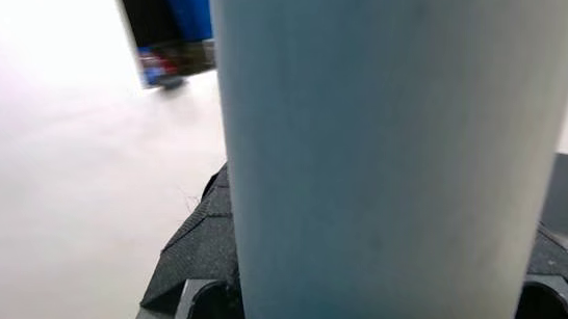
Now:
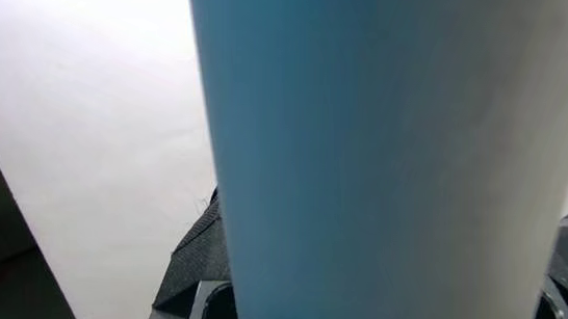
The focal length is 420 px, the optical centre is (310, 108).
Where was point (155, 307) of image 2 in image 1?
on the gripper
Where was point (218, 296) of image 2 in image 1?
on the gripper
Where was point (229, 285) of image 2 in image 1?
on the gripper
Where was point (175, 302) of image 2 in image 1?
on the gripper
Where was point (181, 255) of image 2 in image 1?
on the gripper
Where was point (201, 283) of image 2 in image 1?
on the gripper
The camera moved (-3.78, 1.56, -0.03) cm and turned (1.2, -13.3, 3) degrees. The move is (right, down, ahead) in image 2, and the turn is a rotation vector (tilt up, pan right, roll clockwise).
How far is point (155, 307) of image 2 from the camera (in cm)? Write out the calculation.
In image 1: it moves with the camera, so can't triangulate
Depth ≈ 6.5 cm
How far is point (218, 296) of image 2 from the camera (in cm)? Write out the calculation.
In image 1: it moves with the camera, so can't triangulate
Depth ≈ 6.4 cm
